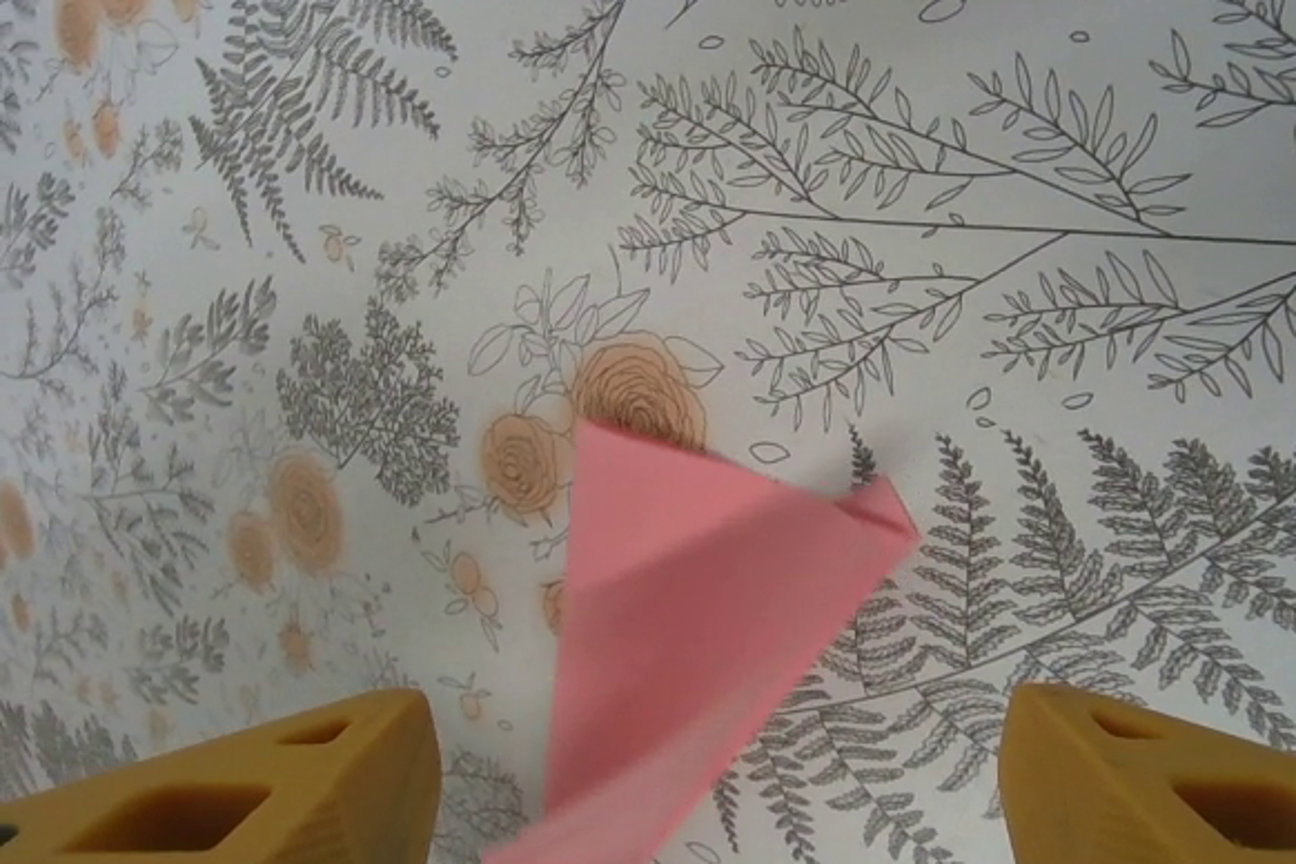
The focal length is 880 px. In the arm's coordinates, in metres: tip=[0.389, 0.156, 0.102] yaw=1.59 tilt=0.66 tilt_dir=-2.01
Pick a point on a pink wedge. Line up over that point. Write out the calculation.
Pink wedge: at (691, 615)
Where the gripper would land: (984, 523)
Error right in the image ≈ -0.065 m
Error up in the image ≈ -0.032 m
Image right, in the arm's axes = (cos(yaw), sin(yaw)) = (cos(1.59), sin(1.59)) = (-0.019, 1.000)
Image up, in the arm's axes = (-sin(yaw), cos(yaw)) = (-1.000, -0.019)
Move = error right × image right + error up × image up = -0.065 × (-0.019, 1.000) + (-0.032) × (-1.000, -0.019) = (0.033, -0.064) m
Target = tip + move = (0.389, 0.156) + (0.033, -0.064) = (0.422, 0.092) m
Length of the move = √(0.033² + (-0.064)²) = 0.072 m
Lined up before the move (within 0.02 m)? 0.072 ≥ 0.02, so no
